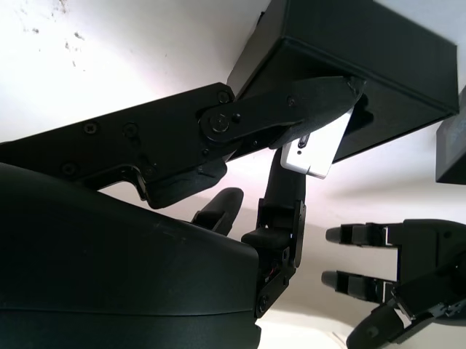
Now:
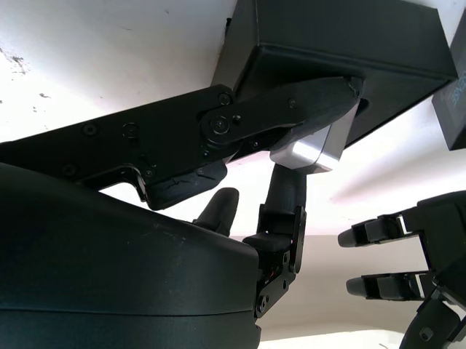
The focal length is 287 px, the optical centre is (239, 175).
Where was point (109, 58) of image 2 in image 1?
[146, 19]
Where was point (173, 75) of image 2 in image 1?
[201, 49]
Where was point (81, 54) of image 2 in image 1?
[121, 10]
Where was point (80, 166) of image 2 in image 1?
on the gripper
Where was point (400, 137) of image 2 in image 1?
[399, 156]
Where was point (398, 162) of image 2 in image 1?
[393, 178]
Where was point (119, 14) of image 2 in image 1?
out of view
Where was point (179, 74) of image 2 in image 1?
[207, 49]
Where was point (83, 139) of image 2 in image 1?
on the gripper
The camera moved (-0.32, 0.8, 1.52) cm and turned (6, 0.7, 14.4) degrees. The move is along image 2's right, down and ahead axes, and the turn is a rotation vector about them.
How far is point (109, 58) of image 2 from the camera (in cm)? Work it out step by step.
In image 1: (146, 19)
Lens distortion: small
Without the rotation = (146, 19) rotated by (-6, -0.7, -14.4) degrees = (116, 82)
Disparity in y = 82 - 58 = 24 px
Pixels from centre = 82 - 175 = -93 px
Depth = (focal length × move down - pixels from centre × move ahead) / disparity = (287 × 0.8 - (-93) × 1.52) / 24 = (229.6 - (-141.36)) / 24 = 370.96 / 24 = 15.5 cm
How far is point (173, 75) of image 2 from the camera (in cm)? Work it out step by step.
In image 1: (201, 49)
Lens distortion: small
Without the rotation = (201, 49) rotated by (-6, -0.7, -14.4) degrees = (173, 96)
Disparity in y = 96 - 75 = 21 px
Pixels from centre = 96 - 175 = -79 px
Depth = (focal length × move down - pixels from centre × move ahead) / disparity = (287 × 0.8 - (-79) × 1.52) / 21 = (229.6 - (-120.08)) / 21 = 349.68 / 21 = 16.7 cm
